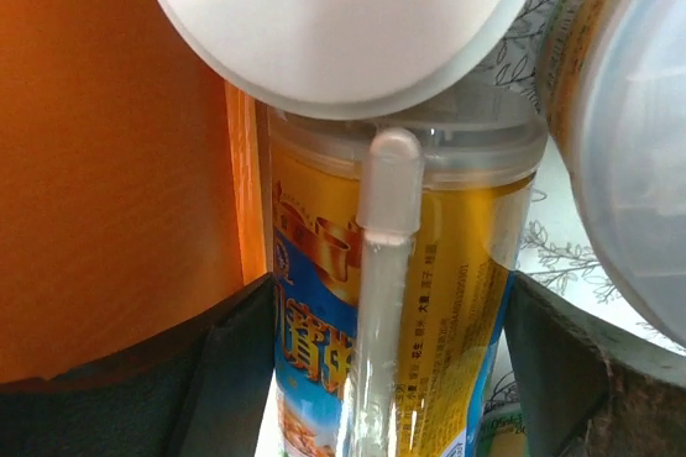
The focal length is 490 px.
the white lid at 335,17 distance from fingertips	9.1 cm
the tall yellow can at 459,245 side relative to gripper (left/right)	right
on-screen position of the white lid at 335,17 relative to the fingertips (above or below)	above
